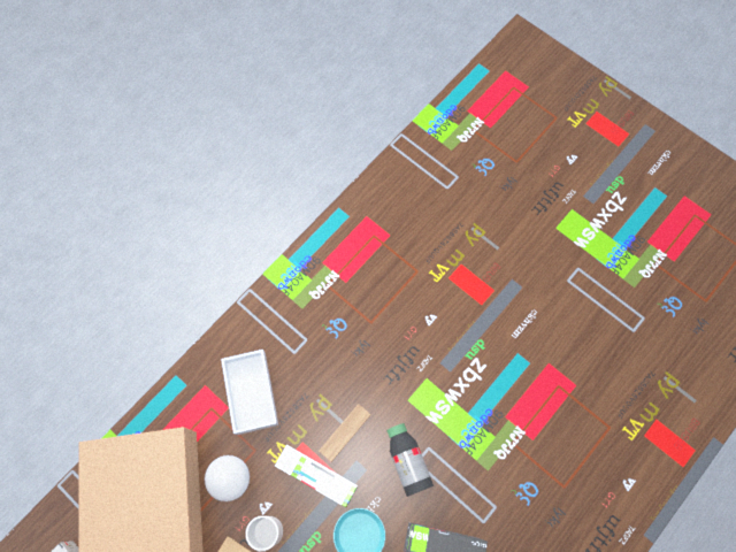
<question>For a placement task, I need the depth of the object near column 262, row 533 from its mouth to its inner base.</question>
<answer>5.6 centimeters</answer>
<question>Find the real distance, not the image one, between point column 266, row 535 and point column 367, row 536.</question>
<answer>15.4 centimeters</answer>
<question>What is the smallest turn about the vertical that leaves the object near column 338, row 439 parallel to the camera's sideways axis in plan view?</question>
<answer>50 degrees</answer>
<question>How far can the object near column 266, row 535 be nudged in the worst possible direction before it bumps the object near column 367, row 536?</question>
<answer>7.8 centimeters</answer>
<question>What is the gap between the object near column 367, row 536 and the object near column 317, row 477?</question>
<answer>0.6 centimeters</answer>
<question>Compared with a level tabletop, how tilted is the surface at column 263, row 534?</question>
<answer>0 degrees</answer>
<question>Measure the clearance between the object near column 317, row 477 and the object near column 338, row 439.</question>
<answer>1.1 centimeters</answer>
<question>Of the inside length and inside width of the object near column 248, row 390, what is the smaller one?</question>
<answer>6.1 centimeters</answer>
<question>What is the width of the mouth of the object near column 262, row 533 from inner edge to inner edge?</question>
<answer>4.3 centimeters</answer>
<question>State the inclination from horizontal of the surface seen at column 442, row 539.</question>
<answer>0 degrees</answer>
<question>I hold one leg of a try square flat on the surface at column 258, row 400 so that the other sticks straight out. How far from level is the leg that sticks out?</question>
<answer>90 degrees</answer>
